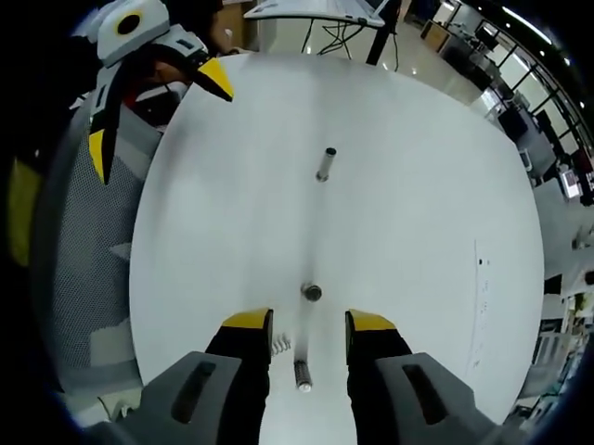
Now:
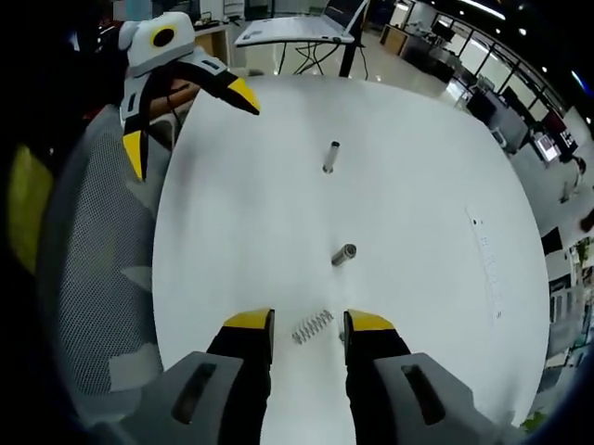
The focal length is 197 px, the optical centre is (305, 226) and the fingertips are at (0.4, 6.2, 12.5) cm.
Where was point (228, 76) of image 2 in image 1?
[200, 57]
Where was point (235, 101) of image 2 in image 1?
[207, 85]
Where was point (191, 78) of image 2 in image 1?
[167, 60]
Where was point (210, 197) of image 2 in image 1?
[194, 188]
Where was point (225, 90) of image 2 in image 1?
[197, 73]
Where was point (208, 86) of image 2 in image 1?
[182, 68]
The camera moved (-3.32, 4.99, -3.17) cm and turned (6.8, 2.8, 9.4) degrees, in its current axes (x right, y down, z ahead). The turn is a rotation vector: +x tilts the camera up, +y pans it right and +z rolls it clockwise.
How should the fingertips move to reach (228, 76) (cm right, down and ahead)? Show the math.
In image 1: (200, 57)
Lens distortion: too large to triangulate
Estimated depth ≈ 15.2 cm
Right of the camera ≈ -8.2 cm
Down from the camera ≈ -16.0 cm
From the fingertips = (right, down, depth) - fingertips = (-8.2, -16.0, 15.2) - (0.4, 6.2, 12.5) = (-8.6, -22.2, 2.7) cm
Between the fingers? no
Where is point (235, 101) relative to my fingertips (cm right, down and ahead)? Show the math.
In image 1: (207, 85)
Lens distortion: too large to triangulate
Estimated depth ≈ 16.7 cm
Right of the camera ≈ -7.4 cm
Down from the camera ≈ -13.2 cm
From the fingertips = (right, down, depth) - fingertips = (-7.4, -13.2, 16.7) - (0.4, 6.2, 12.5) = (-7.8, -19.4, 4.2) cm
Between the fingers? no
